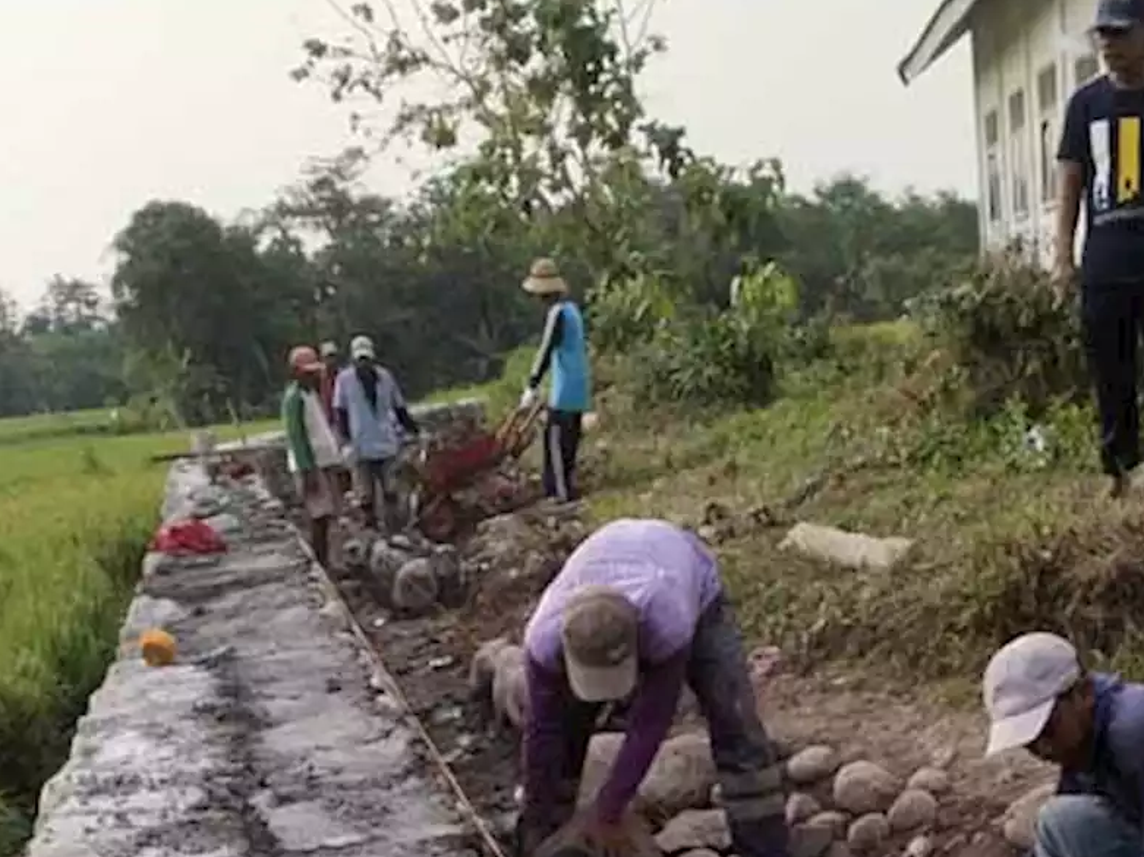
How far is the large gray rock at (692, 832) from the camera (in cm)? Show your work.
Edge pixels: (654, 837), (729, 830)
Actual size ≈ 19.1 cm
Size in pixels = √((729 − 654)² + (837 − 830)²) = 75 px
Focal length ≈ 1870 px
Depth = focal length × actual size / size in pixels = 1870 × 19.1 / 75 = 476.2 cm
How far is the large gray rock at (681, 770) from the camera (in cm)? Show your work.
Edge pixels: (673, 736), (673, 815)
Actual size ≈ 21.3 cm
Size in pixels = 815 − 736 = 79 px
Depth = focal length × actual size / size in pixels = 1870 × 21.3 / 79 = 504.2 cm
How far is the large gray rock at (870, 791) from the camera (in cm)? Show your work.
Edge pixels: (831, 787), (901, 787)
Actual size ≈ 18.1 cm
Size in pixels = 901 − 831 = 70 px
Depth = focal length × actual size / size in pixels = 1870 × 18.1 / 70 = 483.5 cm
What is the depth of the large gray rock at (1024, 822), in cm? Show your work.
Edge pixels: (1042, 785), (1019, 850)
Actual size ≈ 15.8 cm
Size in pixels = √((1042 − 1019)² + (850 − 785)²) = 69 px
Depth = focal length × actual size / size in pixels = 1870 × 15.8 / 69 = 428.2 cm
